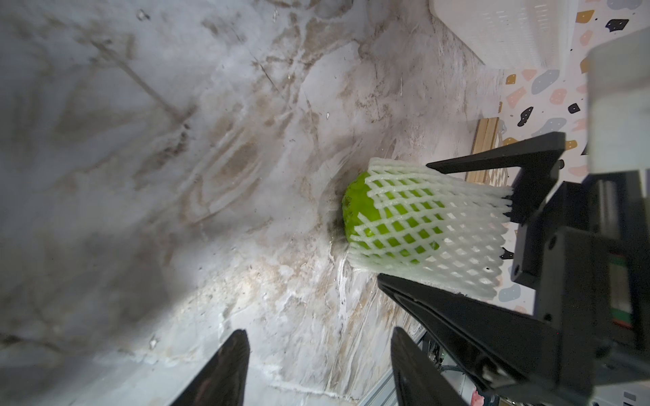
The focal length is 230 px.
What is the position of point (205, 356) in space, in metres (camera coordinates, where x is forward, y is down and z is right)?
(0.119, 0.071, -0.060)

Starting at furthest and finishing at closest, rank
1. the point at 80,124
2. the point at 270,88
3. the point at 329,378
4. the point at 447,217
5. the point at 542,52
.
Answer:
the point at 542,52
the point at 329,378
the point at 447,217
the point at 270,88
the point at 80,124

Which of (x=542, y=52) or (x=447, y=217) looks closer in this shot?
(x=447, y=217)

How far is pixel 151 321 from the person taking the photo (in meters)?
0.100

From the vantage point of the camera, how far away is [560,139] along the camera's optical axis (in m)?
0.136

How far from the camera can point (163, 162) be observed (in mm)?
96

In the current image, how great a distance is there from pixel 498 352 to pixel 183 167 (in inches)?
6.00

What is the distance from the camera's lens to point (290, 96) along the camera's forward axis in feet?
0.443

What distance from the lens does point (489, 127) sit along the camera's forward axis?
41.7 cm

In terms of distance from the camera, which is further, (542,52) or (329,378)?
(542,52)

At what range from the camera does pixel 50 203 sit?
0.247 feet

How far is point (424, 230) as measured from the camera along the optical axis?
0.477ft

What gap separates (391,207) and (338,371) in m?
0.154

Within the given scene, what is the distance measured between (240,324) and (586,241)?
175 mm

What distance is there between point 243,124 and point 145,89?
40mm

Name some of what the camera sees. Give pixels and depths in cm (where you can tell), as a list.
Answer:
- marble table (175, 175): 10.0 cm
- foam net (440, 232)

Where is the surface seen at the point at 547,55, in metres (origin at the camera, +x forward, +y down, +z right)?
(0.284, -0.182, 0.281)

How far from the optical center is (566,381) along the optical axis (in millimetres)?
80
